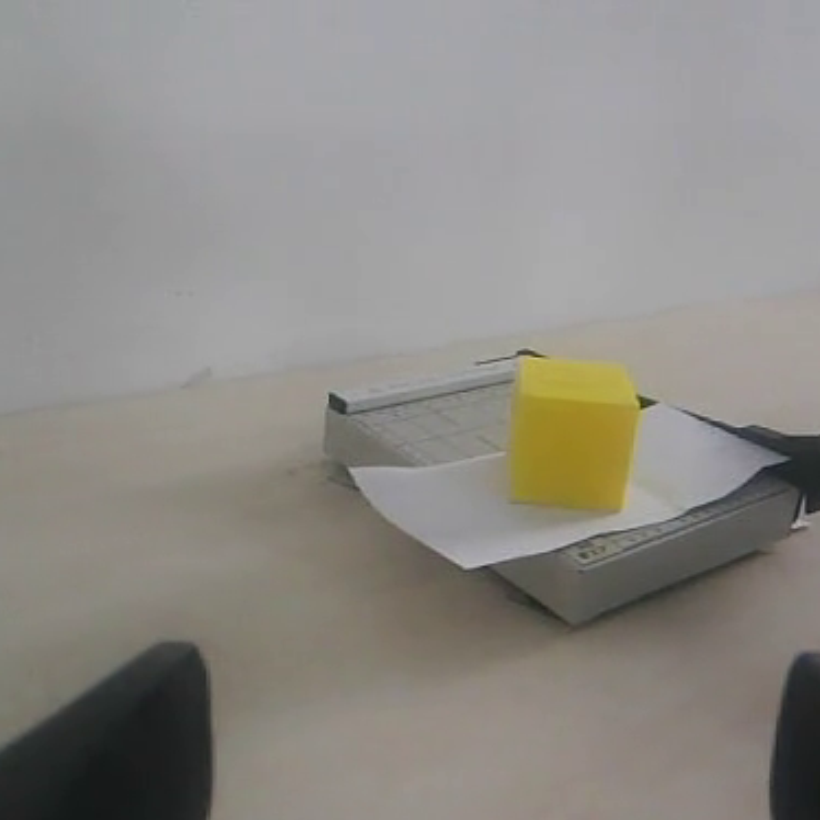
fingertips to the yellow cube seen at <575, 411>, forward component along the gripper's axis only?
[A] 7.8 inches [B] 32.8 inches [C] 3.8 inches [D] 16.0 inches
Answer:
D
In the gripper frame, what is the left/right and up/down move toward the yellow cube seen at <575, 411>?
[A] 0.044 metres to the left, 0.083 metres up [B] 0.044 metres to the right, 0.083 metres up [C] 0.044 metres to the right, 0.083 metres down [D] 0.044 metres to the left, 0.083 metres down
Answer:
C
